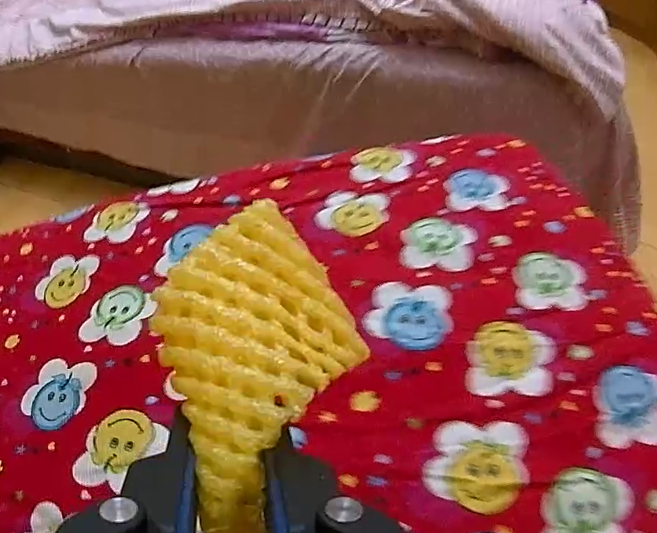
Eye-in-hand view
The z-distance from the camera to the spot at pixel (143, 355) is 199 mm.
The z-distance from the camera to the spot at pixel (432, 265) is 229 mm.
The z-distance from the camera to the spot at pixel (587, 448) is 157 mm.
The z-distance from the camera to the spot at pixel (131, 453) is 166 mm.
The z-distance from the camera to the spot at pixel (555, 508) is 143 mm.
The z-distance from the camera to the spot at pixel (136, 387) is 187 mm.
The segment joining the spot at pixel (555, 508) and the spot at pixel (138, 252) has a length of 232 mm.
